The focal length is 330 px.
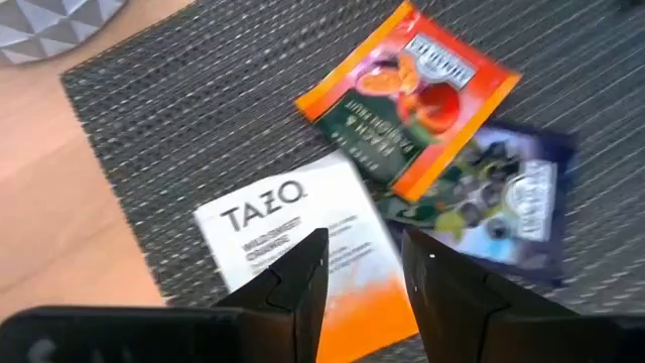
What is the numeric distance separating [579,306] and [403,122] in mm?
104

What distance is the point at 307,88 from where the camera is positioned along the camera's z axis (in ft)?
0.496

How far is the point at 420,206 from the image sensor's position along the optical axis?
136 millimetres

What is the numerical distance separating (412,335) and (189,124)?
13.1cm

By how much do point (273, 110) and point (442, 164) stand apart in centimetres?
7.8

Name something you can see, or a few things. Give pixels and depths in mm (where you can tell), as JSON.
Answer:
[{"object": "white sachet", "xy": [293, 242]}, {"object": "orange sachet", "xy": [412, 101], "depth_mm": 142}]

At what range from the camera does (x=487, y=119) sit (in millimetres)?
145

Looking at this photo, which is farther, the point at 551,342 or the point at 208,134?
the point at 208,134

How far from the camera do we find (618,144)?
5.75 inches

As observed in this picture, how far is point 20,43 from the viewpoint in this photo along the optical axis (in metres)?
0.144

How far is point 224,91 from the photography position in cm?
15.1

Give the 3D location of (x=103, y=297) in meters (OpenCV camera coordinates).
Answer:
(-0.089, 0.045, 0.130)

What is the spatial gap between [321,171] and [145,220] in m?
0.077

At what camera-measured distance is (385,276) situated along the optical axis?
12.9cm

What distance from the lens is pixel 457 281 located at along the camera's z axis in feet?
0.223

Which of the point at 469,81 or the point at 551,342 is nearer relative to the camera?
the point at 551,342

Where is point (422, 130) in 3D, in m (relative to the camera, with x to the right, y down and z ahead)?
(0.041, -0.023, 0.139)
